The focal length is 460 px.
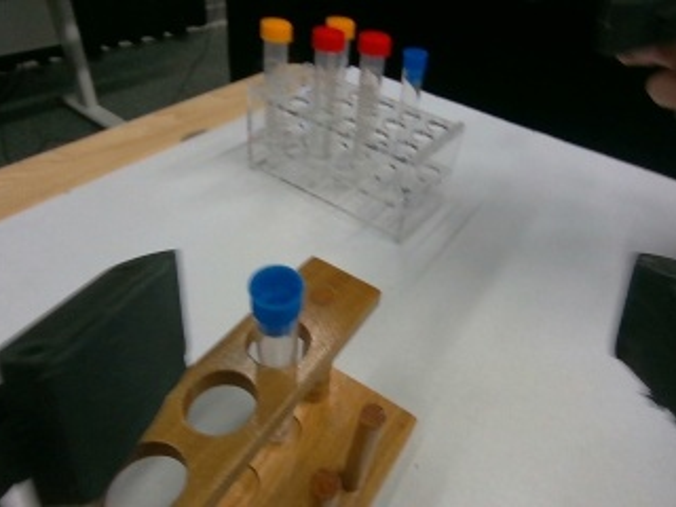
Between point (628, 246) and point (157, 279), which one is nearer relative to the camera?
point (157, 279)

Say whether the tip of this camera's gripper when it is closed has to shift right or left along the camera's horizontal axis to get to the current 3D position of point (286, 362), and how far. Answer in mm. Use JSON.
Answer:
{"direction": "left", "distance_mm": 32}

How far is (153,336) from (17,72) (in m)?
2.32

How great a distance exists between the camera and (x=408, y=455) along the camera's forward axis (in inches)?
8.87

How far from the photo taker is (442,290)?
31.4 centimetres

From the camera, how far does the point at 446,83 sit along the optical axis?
0.98 metres

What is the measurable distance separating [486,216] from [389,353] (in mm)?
174

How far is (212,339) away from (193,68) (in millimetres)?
2121

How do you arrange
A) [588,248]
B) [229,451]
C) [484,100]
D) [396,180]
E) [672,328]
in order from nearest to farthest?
1. [672,328]
2. [229,451]
3. [396,180]
4. [588,248]
5. [484,100]

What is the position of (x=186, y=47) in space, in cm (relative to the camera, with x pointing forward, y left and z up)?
(230.2, 74.8, 102.3)

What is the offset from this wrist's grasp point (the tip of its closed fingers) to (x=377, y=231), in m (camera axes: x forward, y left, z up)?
(0.243, -0.016, 0.025)

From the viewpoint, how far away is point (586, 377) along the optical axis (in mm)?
270

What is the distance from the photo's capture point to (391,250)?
1.119 ft

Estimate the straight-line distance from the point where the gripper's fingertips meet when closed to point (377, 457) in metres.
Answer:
0.13

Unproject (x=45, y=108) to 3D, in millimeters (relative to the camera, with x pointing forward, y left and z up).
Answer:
(1706, 1064, 528)

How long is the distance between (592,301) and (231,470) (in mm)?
284

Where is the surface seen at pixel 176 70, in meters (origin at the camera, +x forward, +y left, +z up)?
(2.078, 0.721, 0.818)

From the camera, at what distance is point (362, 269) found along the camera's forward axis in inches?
12.70

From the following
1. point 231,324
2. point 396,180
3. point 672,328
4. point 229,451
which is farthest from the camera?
point 396,180

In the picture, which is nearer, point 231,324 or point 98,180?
point 231,324

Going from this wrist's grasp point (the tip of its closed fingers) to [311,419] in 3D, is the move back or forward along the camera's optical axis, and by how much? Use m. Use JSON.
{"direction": "forward", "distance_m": 0.107}

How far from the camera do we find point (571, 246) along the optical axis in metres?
0.36

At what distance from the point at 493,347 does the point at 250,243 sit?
0.587 ft

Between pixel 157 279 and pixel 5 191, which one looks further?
pixel 5 191

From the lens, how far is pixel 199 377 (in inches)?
5.95

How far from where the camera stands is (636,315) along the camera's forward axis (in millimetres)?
80

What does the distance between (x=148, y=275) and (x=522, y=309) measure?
0.28 meters
